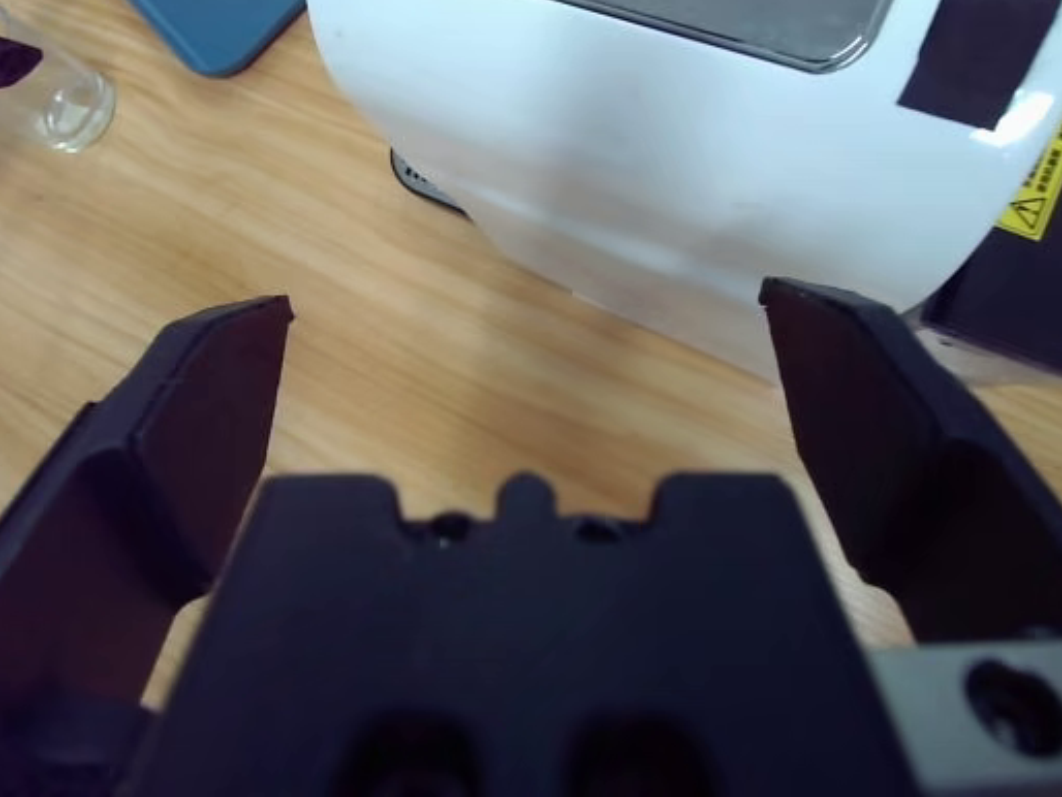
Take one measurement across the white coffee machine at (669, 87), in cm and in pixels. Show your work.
Physical size ≈ 18.6 cm
Opposite edges: (310, 13), (1034, 162)
Size in the image = √((1034 - 310)² + (162 - 13)²) = 739 px
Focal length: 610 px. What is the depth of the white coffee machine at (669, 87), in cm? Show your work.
Distance = focal length · physical size / size in the image = 610 · 18.6 / 739 = 15.4 cm
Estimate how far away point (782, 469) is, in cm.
31.9
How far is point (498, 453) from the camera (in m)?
0.35
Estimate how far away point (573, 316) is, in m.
0.36
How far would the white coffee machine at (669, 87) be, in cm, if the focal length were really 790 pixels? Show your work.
Distance = focal length · physical size / size in the image = 790 · 18.6 / 739 = 19.9 cm
